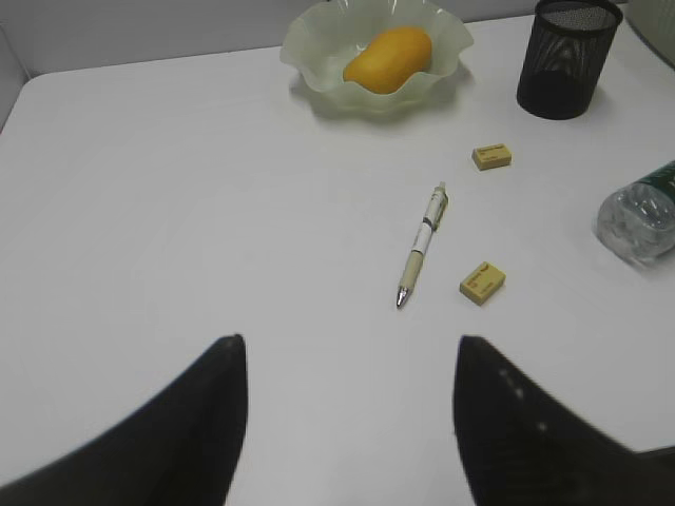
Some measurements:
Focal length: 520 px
If the wrist rolled 180 degrees so the camera is upside down, would the bottle @ (636, 216) show up to the right or left of the pen @ (437, 206)?
left

If I nudge the eraser @ (483, 281) horizontally to decrease its separation from the gripper, does it move left or right?
left

With pixel x growing to the right, is the x of the bottle @ (636, 216) minus the x of the eraser @ (483, 281) negative or positive?
positive

